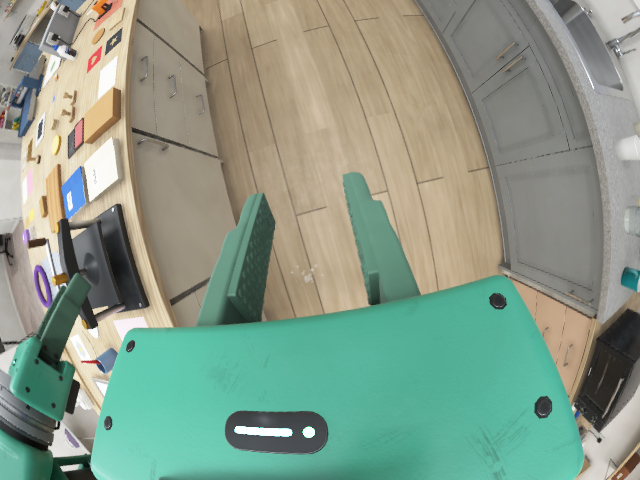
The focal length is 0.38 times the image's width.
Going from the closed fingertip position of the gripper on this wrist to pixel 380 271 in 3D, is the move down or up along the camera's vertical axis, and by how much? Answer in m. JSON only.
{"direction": "down", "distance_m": 0.039}

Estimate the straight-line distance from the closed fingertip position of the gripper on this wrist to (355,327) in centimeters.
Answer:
10.9

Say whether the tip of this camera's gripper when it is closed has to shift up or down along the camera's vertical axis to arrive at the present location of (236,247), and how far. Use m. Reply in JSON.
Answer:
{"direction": "down", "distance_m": 0.033}

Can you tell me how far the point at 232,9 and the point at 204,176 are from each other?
4.876 feet

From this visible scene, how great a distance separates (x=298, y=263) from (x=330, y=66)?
48.48 inches

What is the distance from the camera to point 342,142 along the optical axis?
1302 millimetres

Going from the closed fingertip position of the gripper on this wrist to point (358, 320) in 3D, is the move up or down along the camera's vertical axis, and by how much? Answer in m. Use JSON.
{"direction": "down", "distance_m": 0.046}

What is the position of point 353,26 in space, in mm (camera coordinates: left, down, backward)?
(-223, -1418, -1173)

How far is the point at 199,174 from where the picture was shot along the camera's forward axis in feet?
3.354

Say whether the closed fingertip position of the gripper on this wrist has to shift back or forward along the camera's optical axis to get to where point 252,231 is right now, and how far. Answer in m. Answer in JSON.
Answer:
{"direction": "back", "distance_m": 0.039}

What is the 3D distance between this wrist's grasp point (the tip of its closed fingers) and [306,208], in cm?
123.9

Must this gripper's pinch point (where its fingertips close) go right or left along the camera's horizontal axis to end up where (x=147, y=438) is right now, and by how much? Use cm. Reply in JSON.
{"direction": "left", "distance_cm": 2.9}

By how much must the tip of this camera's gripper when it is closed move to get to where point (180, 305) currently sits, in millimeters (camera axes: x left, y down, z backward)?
(459, 249, -562)

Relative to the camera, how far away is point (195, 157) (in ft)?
3.306

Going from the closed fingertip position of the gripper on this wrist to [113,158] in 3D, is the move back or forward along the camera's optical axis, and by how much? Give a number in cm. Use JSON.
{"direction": "forward", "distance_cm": 36.4}

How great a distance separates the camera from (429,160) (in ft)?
4.173

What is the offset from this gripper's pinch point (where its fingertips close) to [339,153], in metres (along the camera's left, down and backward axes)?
(-0.118, -0.457, -1.170)

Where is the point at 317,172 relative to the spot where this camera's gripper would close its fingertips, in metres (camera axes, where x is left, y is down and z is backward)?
(0.006, -0.350, -1.195)

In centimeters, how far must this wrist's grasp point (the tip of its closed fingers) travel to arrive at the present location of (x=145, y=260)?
65.2

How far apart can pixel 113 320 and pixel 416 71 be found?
1.987 metres
